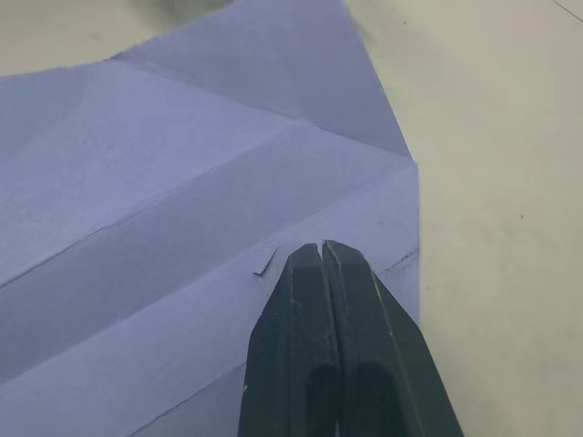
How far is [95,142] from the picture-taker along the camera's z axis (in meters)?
0.11

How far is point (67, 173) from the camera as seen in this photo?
0.11 meters

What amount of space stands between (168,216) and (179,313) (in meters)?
0.03

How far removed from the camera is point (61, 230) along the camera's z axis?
102mm

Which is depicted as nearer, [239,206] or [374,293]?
[374,293]

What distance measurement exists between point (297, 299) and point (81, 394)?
62mm

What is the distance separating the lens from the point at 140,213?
0.11 metres

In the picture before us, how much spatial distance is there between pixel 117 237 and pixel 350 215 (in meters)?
0.07

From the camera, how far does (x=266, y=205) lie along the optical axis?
0.12m

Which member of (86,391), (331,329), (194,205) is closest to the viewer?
(331,329)

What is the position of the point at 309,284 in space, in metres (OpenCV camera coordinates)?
(0.003, 0.014, 0.070)

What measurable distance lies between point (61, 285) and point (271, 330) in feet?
0.22

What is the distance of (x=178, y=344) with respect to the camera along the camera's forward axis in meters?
0.09

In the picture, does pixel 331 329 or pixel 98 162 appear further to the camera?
pixel 98 162

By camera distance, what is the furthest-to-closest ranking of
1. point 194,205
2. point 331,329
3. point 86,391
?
point 194,205 > point 86,391 > point 331,329

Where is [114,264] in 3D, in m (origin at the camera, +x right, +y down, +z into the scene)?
(-0.050, 0.014, 0.100)

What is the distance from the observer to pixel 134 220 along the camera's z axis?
105 mm

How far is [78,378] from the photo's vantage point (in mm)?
87

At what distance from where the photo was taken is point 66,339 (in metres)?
0.09

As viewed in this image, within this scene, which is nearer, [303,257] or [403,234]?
[303,257]

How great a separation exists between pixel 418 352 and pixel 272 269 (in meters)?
0.05

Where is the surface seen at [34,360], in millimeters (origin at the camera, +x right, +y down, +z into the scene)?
(-65, 36, 88)
